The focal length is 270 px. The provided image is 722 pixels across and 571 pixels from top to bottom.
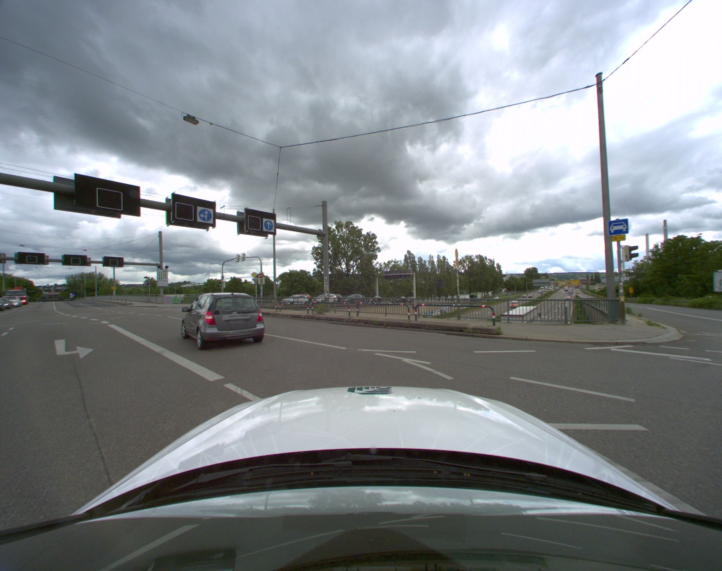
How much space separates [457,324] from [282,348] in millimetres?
6084

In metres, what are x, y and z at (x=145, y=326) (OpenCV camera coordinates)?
(-11.57, 2.19, 14.19)

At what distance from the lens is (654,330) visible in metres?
8.82

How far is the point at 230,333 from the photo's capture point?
283 inches

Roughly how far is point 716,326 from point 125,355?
2076 centimetres

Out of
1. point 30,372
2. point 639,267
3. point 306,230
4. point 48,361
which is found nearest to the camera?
point 30,372

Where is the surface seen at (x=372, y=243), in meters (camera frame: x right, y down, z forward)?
(1.46, -9.93, 67.56)

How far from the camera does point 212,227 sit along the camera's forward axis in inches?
521

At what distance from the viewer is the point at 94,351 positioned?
7.81 meters

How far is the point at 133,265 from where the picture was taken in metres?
36.0

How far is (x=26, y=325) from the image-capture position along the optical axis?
16.5 m

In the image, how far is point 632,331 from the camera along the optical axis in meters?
8.72

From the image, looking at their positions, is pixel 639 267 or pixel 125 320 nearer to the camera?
pixel 125 320

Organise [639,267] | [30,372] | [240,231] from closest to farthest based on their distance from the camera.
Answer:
[30,372]
[240,231]
[639,267]

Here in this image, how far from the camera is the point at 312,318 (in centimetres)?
1491

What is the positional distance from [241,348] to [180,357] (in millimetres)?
1419

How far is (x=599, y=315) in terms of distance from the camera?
429 inches

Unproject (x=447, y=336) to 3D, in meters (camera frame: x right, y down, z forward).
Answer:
(2.73, 1.74, 9.08)

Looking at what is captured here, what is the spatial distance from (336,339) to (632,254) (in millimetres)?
11773

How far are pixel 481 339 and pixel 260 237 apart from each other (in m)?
13.2

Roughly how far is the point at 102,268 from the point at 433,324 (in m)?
43.2

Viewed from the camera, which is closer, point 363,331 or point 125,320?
point 363,331

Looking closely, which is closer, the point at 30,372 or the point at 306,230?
the point at 30,372
